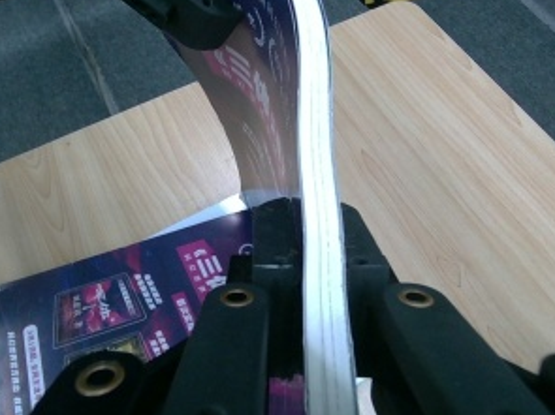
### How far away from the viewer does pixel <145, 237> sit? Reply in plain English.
Approximately 36.4 cm.

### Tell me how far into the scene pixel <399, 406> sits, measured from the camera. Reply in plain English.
About 6.3 cm.

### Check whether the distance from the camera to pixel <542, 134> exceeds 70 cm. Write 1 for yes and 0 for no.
0

